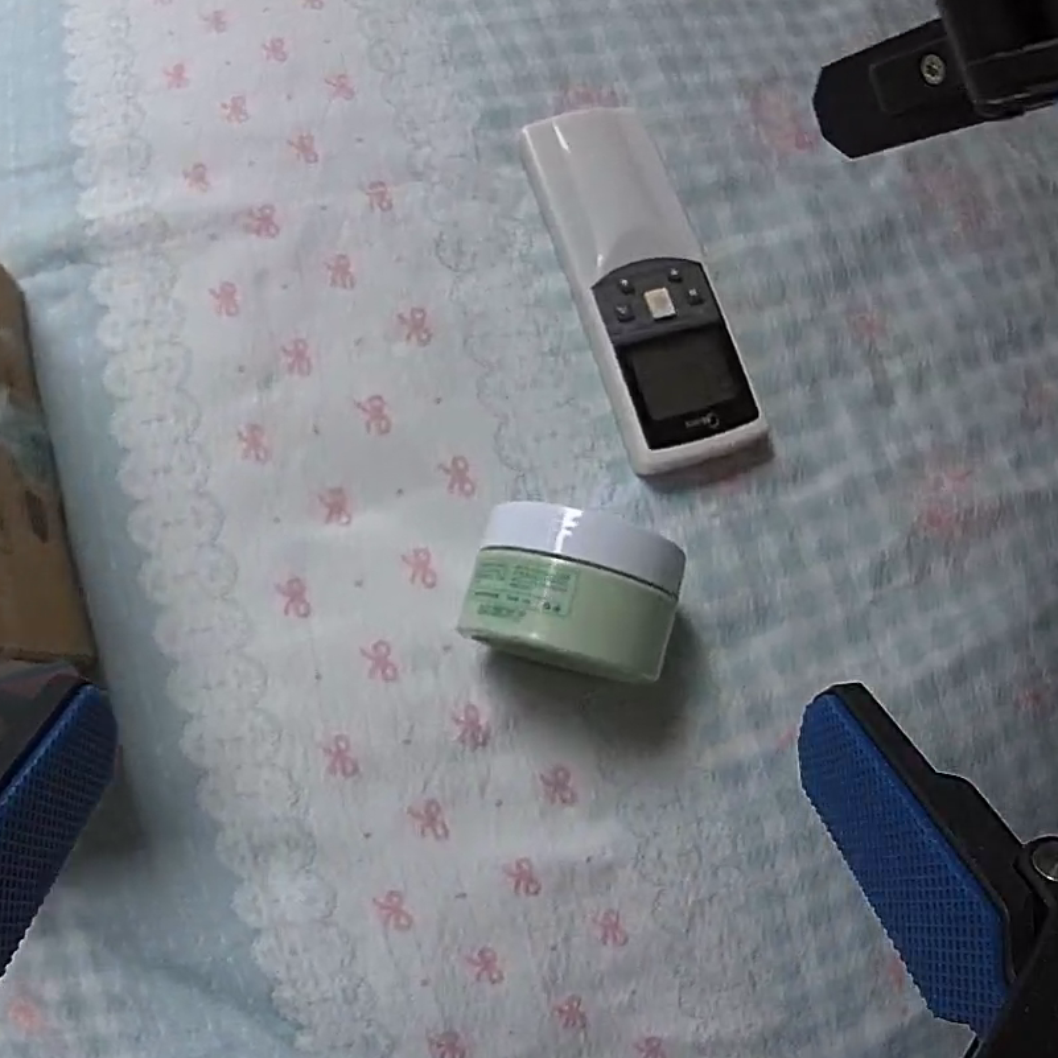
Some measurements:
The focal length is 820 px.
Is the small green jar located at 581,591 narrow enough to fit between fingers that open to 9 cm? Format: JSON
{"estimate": true}
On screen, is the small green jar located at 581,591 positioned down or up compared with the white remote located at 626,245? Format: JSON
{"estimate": "down"}
